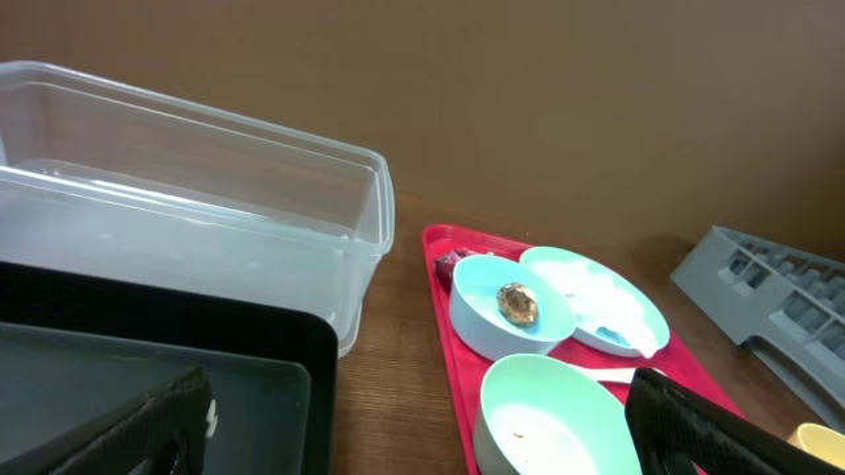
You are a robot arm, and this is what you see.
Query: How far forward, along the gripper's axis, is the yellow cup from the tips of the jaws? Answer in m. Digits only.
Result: 0.127
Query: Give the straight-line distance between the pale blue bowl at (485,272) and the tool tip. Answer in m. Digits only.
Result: 0.340
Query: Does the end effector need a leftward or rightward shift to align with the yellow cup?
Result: right
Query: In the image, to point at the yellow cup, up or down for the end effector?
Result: down
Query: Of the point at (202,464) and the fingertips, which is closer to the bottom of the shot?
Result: the point at (202,464)
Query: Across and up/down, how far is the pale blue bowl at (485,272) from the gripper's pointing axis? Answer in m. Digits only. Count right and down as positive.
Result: [0.062, 0.147]
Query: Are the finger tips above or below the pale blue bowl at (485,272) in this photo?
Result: below
